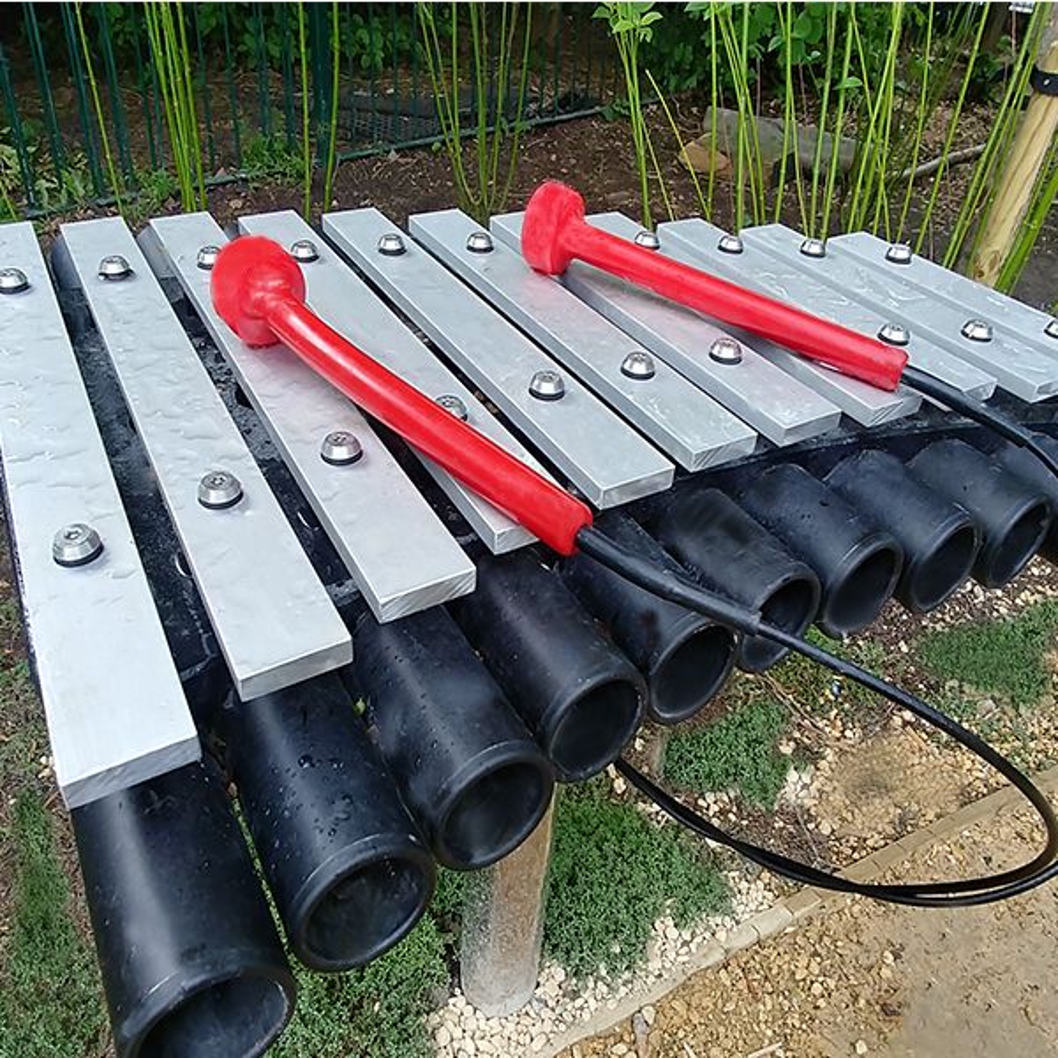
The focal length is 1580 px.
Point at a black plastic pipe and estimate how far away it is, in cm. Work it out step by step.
Pixel: (325, 822)
Edges: (275, 692), (374, 956)
Span in pixels = sqrt((374 - 275)**2 + (956 - 692)**2) = 282 px
Physical span ~ 14.8 cm
Depth = focal length * physical span / span in pixels = 1580 * 14.8 / 282 = 82.9 cm
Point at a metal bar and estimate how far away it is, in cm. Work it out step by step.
Pixel: (203, 468)
Edges: (83, 221), (302, 679)
Span in pixels = sqrt((302 - 83)**2 + (679 - 221)**2) = 508 px
Physical span ~ 29.0 cm
Depth = focal length * physical span / span in pixels = 1580 * 29.0 / 508 = 90.2 cm
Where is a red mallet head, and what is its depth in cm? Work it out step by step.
Pixel: (254, 286)
Edges: (245, 342), (261, 237)
Span in pixels = sqrt((261 - 245)**2 + (342 - 237)**2) = 106 px
Physical span ~ 6.8 cm
Depth = focal length * physical span / span in pixels = 1580 * 6.8 / 106 = 101.4 cm
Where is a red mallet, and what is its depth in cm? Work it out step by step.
Pixel: (699, 290)
Edges: (526, 216), (900, 374)
Span in pixels = sqrt((900 - 526)**2 + (374 - 216)**2) = 406 px
Physical span ~ 28.0 cm
Depth = focal length * physical span / span in pixels = 1580 * 28.0 / 406 = 109.0 cm
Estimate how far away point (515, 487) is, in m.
0.89
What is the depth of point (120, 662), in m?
0.81
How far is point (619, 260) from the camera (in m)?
1.12
